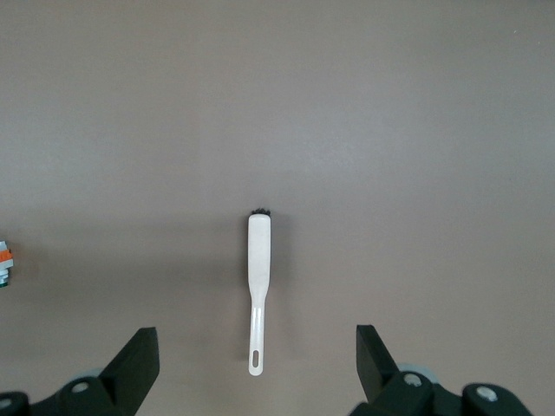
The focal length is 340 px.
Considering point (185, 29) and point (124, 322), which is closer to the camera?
point (185, 29)

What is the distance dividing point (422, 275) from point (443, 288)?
0.049 metres

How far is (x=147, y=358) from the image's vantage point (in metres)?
0.138

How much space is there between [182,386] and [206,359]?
77mm

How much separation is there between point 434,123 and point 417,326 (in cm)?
39.0

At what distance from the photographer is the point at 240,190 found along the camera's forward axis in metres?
0.626

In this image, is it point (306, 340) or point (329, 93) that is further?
point (306, 340)

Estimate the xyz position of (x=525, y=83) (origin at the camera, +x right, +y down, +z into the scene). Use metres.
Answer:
(0.449, -0.230, 0.608)

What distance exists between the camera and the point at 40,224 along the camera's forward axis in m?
0.632

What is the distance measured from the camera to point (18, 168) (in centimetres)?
62.1

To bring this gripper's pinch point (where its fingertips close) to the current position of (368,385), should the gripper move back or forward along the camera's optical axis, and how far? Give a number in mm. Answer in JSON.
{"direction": "back", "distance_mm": 36}

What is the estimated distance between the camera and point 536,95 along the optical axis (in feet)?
2.001

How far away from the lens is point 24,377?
66.1cm

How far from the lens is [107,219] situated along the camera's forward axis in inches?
24.87

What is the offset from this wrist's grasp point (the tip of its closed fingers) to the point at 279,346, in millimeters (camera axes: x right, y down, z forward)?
(11, 209, 493)

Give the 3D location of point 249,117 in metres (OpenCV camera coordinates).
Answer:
(-0.055, -0.168, 0.613)

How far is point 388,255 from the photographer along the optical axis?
0.639 metres

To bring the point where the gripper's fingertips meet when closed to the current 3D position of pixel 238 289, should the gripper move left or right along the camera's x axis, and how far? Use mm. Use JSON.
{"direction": "left", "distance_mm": 68}

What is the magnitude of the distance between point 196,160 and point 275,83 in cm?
20.2

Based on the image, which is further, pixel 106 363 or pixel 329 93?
pixel 106 363

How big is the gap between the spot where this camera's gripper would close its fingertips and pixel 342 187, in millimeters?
490

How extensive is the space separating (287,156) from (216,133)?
0.137 meters

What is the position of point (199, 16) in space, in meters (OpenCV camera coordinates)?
(-0.143, -0.345, 0.596)

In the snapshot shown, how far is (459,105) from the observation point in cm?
61.2

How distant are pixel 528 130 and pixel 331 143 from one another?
36.7 cm
